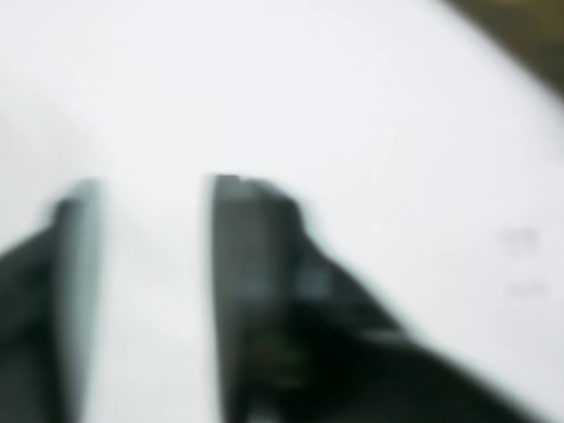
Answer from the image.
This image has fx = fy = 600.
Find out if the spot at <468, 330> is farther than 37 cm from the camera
no
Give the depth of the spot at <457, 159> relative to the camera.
22.3 cm
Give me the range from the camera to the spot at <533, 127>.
21.6 cm
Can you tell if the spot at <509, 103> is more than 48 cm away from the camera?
no
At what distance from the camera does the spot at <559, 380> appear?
21.5 cm
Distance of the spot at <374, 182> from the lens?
23.2 cm
